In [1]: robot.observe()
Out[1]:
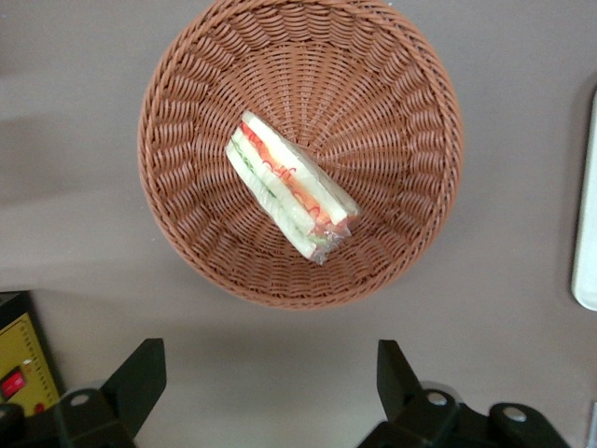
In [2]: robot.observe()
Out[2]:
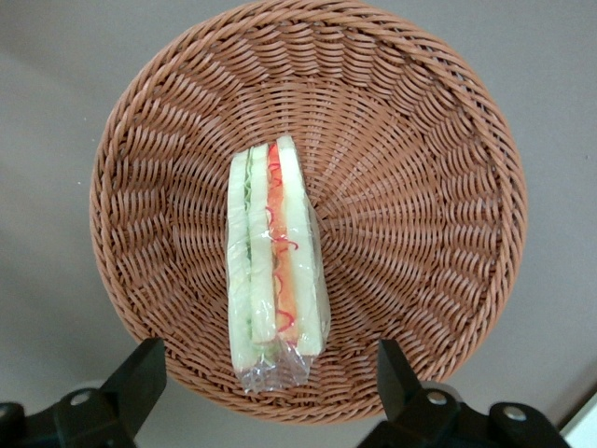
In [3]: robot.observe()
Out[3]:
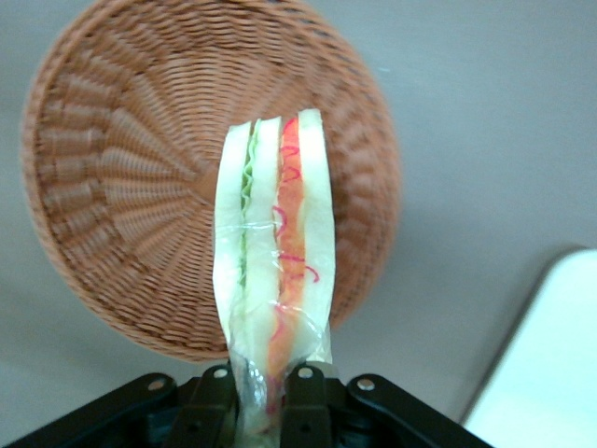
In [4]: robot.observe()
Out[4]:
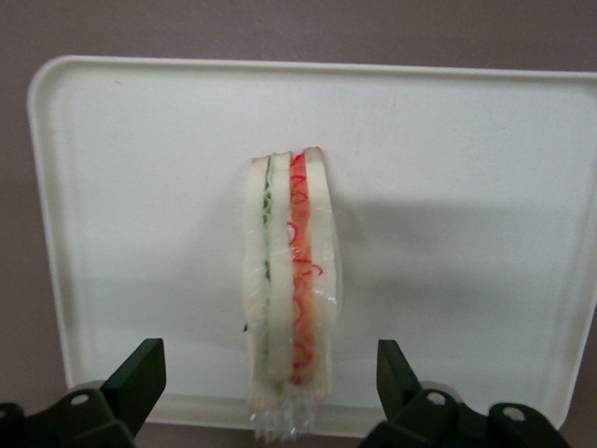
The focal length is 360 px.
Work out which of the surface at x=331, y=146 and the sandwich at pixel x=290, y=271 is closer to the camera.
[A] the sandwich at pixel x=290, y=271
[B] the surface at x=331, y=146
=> A
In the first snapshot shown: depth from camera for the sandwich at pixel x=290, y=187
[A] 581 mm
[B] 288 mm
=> B
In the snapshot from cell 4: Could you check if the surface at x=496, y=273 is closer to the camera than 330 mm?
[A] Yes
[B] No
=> A
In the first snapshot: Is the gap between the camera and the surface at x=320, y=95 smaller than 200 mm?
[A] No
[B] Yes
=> A
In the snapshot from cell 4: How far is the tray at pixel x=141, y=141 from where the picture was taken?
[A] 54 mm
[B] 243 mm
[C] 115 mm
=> B
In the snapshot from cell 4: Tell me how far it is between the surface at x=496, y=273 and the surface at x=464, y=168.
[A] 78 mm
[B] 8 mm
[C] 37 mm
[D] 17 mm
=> A
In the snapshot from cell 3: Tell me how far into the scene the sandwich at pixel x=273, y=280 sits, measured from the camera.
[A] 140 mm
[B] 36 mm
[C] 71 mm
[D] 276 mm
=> A
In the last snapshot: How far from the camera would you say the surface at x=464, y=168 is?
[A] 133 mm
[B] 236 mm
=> B
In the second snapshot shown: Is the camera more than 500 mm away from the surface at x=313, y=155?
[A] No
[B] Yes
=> A
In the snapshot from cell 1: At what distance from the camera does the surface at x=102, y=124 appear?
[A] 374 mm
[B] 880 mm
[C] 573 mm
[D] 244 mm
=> A
